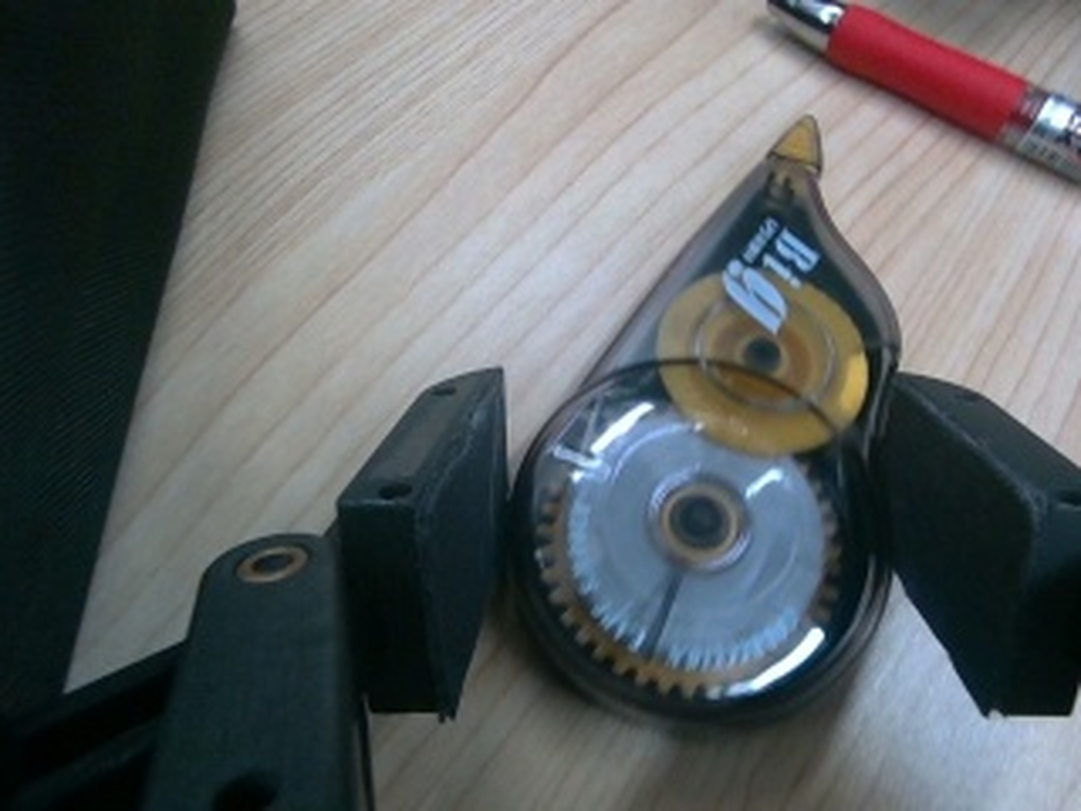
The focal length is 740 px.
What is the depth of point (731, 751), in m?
0.095
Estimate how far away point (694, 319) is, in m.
0.095
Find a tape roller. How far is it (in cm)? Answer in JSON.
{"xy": [700, 549], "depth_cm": 8.5}
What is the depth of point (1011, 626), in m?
0.068
